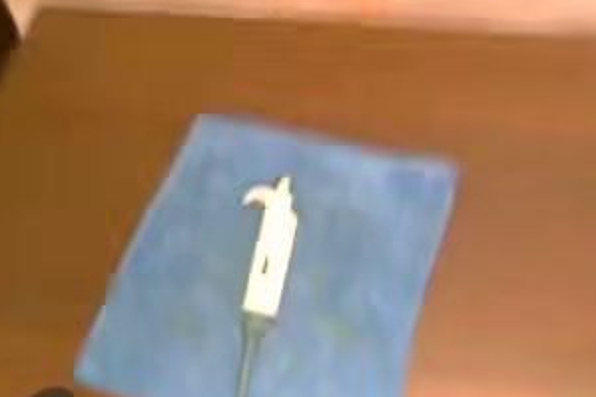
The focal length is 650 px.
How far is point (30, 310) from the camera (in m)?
0.600
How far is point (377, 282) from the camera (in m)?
0.602
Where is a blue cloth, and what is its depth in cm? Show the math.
Position in the image: (371, 194)
Edges: (130, 245), (418, 318)
Apparent span = √((418 − 130)² + (318 − 245)²) = 297 px
Physical span ≈ 28.3 cm
Depth = focal length × physical span ÷ apparent span = 650 × 28.3 ÷ 297 = 61.9 cm
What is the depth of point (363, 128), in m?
0.690
